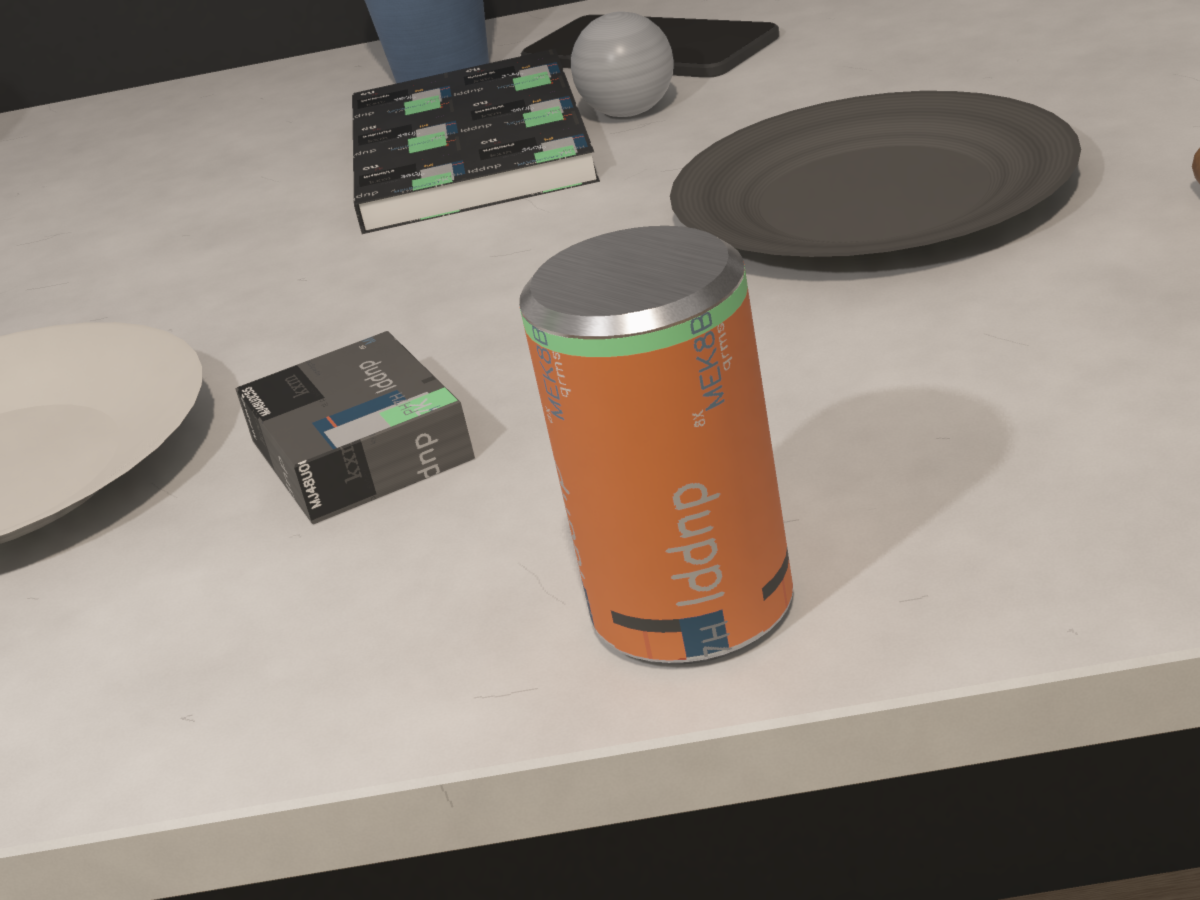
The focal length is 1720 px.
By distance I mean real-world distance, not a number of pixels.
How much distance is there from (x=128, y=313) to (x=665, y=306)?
1.494 ft

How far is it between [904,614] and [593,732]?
0.104 meters

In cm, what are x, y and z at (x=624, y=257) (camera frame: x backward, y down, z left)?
(-50.1, -5.6, -0.7)

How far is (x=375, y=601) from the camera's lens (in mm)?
592

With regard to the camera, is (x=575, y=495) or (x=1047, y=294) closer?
(x=575, y=495)

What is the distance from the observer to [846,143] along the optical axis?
2.795ft

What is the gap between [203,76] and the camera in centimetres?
118.2

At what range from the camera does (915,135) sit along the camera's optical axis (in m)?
0.843

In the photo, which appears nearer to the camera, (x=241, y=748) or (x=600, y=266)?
(x=600, y=266)

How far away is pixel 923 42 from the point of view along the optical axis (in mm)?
977

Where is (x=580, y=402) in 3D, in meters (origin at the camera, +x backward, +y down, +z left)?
(-0.485, -0.013, 0.006)

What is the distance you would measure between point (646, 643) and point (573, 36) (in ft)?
2.100

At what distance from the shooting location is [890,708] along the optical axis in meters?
0.499

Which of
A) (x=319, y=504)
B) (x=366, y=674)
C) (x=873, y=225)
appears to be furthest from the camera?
(x=873, y=225)

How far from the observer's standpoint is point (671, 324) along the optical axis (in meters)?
0.468

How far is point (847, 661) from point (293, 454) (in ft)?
0.758

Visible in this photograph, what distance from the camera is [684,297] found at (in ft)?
1.547
